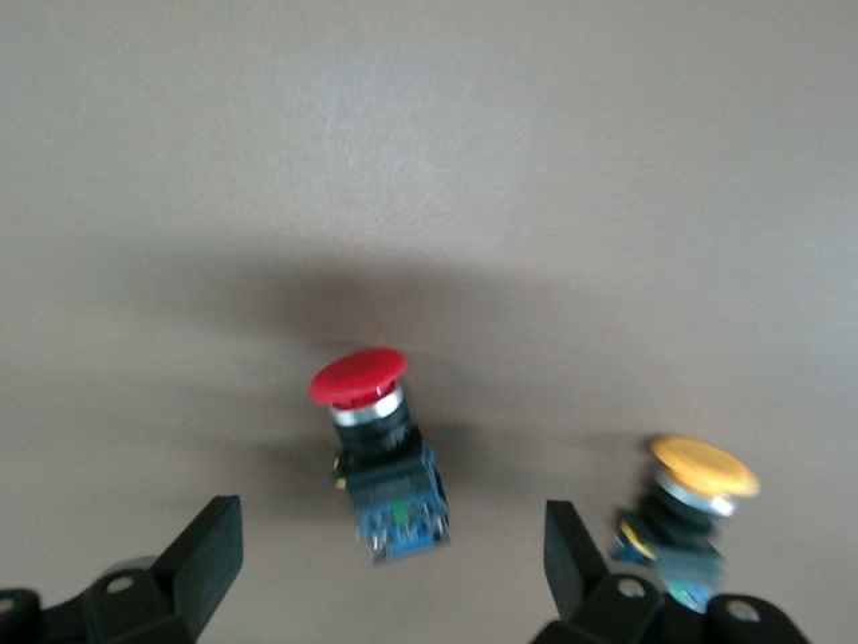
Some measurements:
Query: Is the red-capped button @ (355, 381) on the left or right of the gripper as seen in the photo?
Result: left
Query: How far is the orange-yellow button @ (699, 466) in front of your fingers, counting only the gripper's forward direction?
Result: 0.055 m
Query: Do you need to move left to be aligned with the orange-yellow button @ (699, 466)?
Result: nope
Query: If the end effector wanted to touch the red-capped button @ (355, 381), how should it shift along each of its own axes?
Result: left: 0.017 m, up: 0.034 m and forward: 0.036 m
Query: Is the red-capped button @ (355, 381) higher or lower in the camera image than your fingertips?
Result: higher
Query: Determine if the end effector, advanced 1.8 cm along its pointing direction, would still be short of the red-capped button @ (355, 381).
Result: yep
